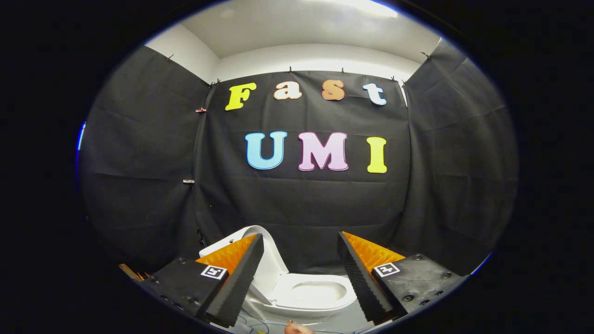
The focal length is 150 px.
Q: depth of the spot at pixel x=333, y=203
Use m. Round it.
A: 0.96
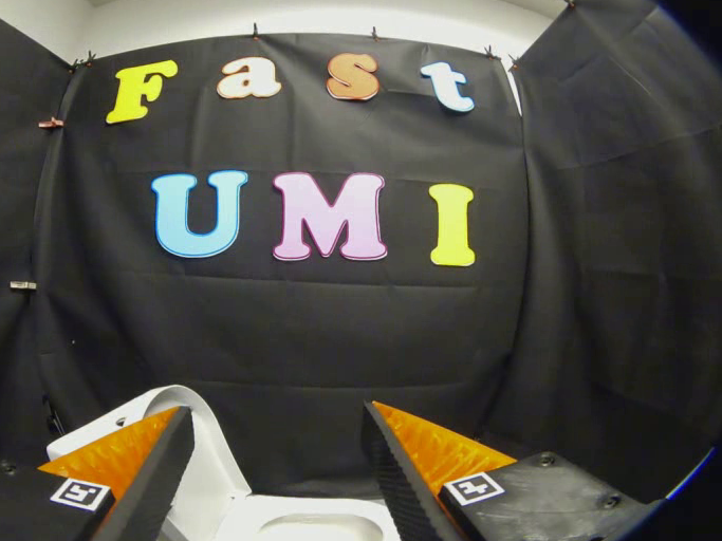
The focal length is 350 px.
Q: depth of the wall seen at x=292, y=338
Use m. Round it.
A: 0.95
